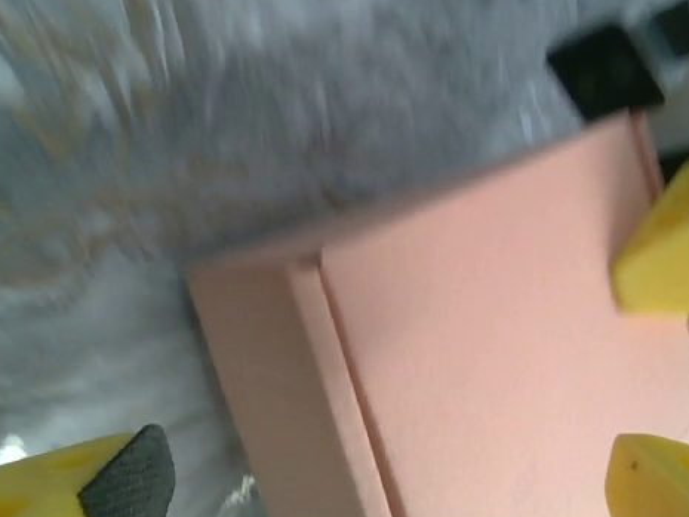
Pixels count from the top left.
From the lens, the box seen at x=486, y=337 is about 13 cm away.
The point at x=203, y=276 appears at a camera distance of 12 cm.
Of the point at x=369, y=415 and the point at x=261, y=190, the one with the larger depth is the point at x=261, y=190.
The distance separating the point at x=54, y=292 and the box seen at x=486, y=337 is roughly 9 cm.
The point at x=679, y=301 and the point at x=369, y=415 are 12 cm apart.
